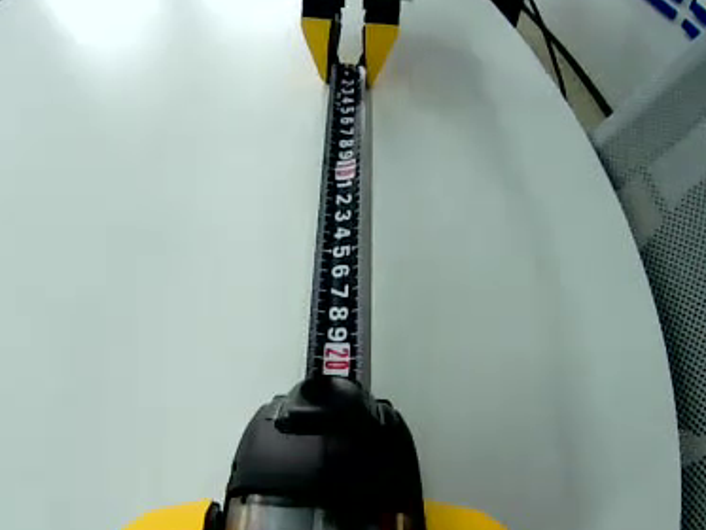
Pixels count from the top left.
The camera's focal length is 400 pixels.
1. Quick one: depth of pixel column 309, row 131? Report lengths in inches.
around 9.1 inches
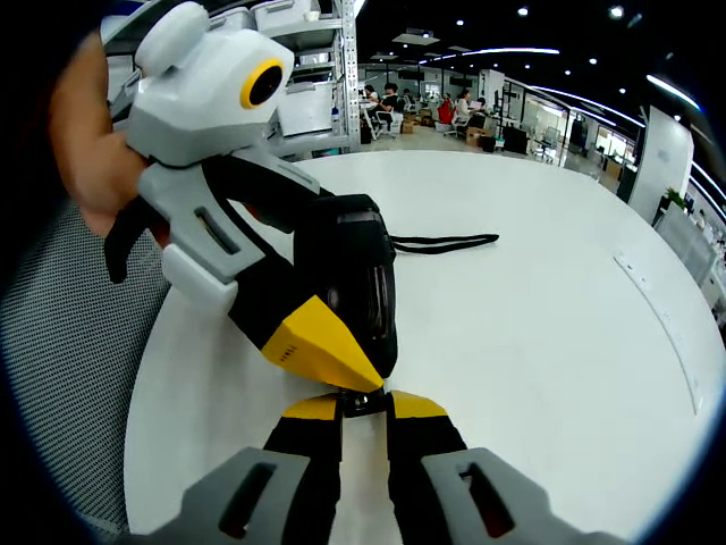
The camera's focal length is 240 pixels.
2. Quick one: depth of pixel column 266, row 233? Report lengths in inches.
around 10.0 inches
